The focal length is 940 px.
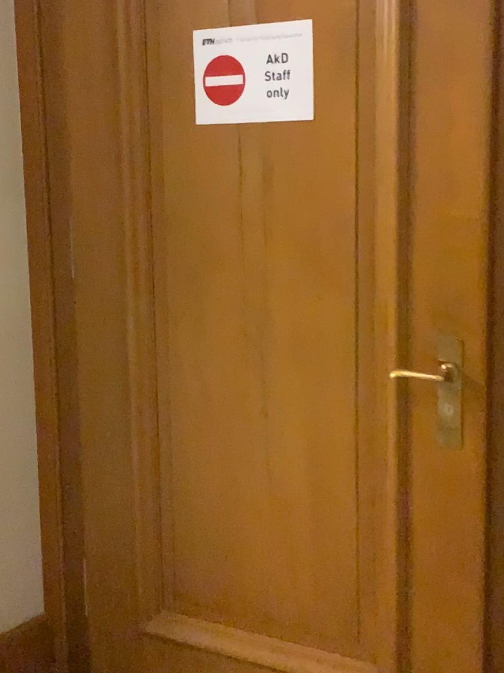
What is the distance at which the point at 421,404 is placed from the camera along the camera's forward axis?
2016 mm

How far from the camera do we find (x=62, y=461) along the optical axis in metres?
2.57

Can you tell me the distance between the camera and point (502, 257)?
1.90 meters

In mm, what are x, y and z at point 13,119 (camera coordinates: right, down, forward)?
(-608, -553, 2365)

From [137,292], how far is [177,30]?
0.63 m

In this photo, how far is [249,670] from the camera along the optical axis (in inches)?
92.8

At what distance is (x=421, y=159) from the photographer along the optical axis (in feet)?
6.25

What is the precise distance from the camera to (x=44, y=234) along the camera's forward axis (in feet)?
7.97

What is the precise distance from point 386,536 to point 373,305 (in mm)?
514

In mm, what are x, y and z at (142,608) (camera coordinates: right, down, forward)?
(-282, 696, 2487)

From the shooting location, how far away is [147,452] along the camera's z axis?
2.37 metres

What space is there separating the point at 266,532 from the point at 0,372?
80cm

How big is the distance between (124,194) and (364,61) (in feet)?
2.21

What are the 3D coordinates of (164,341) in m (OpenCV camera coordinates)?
(-0.21, 0.01, 2.30)

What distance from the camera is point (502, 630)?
2.07 m

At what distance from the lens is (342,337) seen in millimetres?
2068
